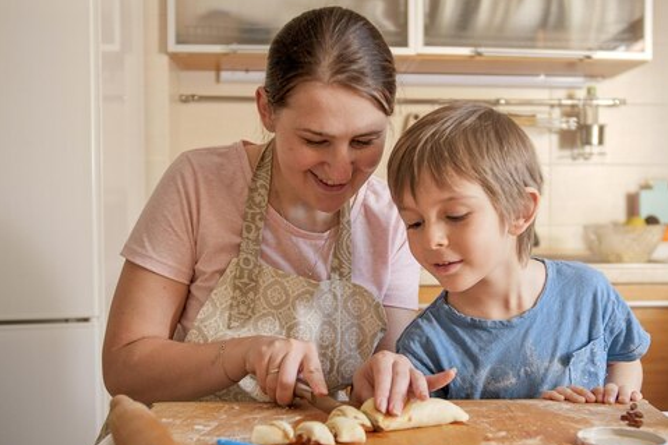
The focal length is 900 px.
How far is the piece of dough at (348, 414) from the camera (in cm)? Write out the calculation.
Endpoints: (329, 413), (373, 428)
Actual span ≈ 5.1 cm
Apparent span = √((373 - 329)² + (428 - 413)²) = 46 px
Distance = focal length × actual span / apparent span = 900 × 5.1 / 46 = 99.8 cm
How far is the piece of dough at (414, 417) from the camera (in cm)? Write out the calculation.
Endpoints: (365, 415), (469, 414)
Actual span ≈ 11.5 cm
Apparent span = √((469 - 365)² + (415 - 414)²) = 104 px
Distance = focal length × actual span / apparent span = 900 × 11.5 / 104 = 99.5 cm
